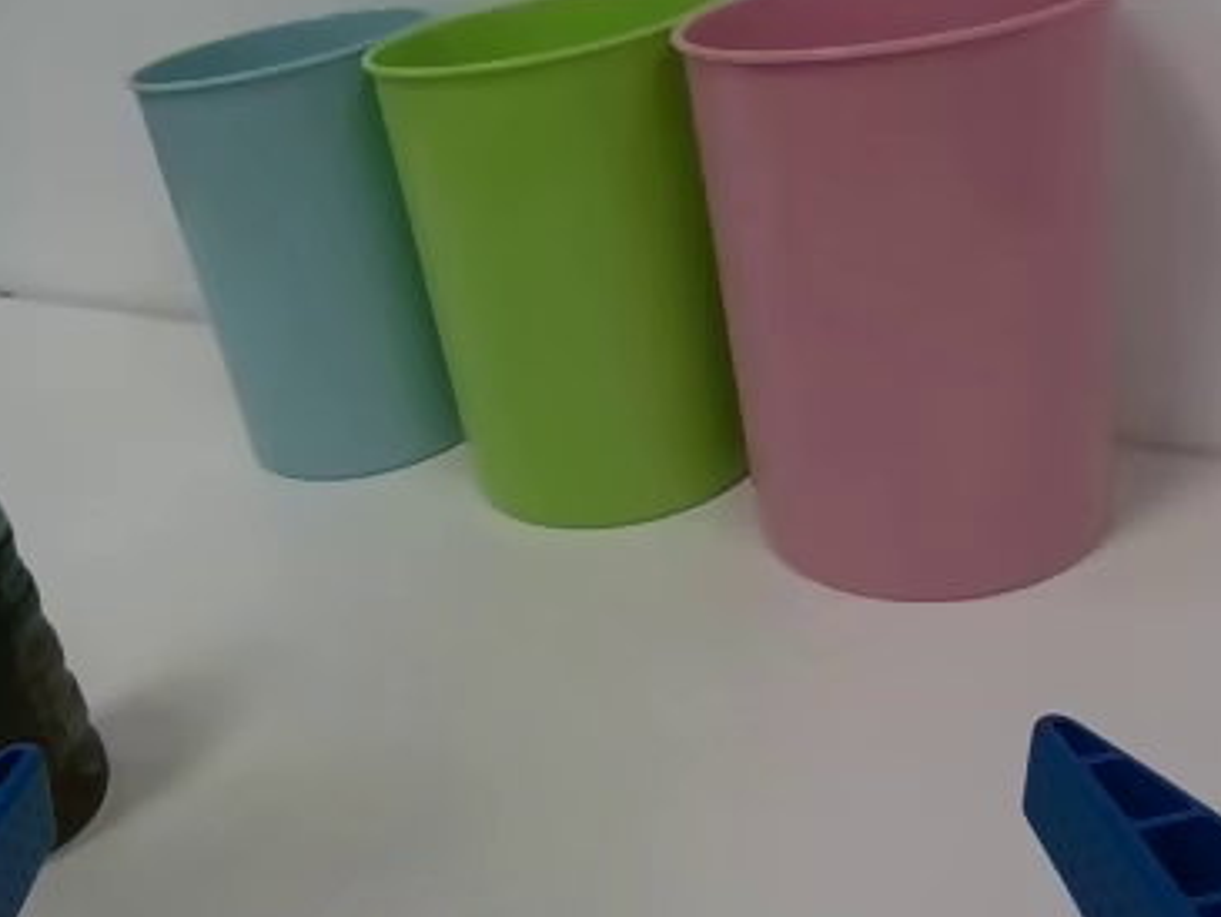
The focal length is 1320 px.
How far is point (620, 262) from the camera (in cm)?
56.6
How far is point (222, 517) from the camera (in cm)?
70.6
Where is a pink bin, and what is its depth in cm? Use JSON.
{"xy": [921, 269], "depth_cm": 46.3}
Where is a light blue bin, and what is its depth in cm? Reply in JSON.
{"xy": [309, 239], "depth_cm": 65.9}
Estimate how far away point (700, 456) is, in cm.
61.7
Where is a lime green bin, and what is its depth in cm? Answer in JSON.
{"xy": [577, 252], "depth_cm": 56.2}
